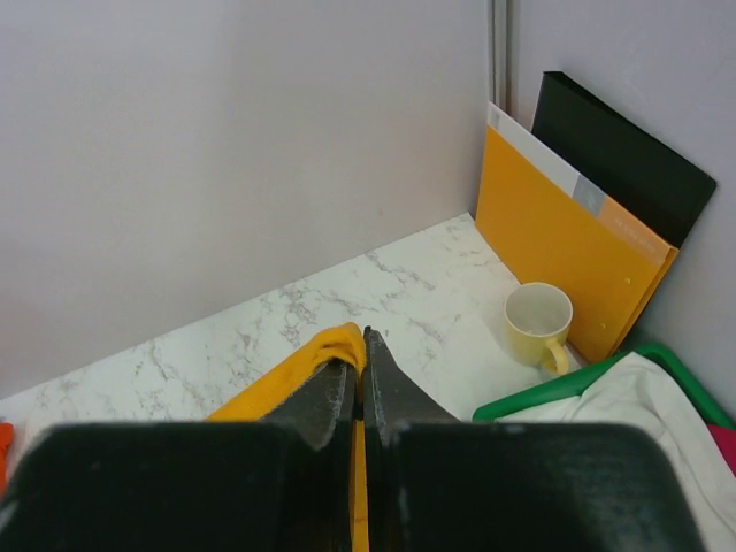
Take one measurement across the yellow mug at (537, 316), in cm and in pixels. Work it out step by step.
Real size ≈ 10.9 cm
Edges: (534, 364), (540, 282)
Apparent size = √((540 - 534)² + (364 - 282)²) = 82 px
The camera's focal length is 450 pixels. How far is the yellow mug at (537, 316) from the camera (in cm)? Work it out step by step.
Depth = focal length · real size / apparent size = 450 · 10.9 / 82 = 59.8 cm
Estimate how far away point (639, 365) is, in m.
0.513
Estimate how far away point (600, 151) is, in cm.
48.0
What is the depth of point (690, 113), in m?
0.381
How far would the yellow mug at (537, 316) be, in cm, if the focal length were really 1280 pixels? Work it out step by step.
Depth = focal length · real size / apparent size = 1280 · 10.9 / 82 = 170.1 cm
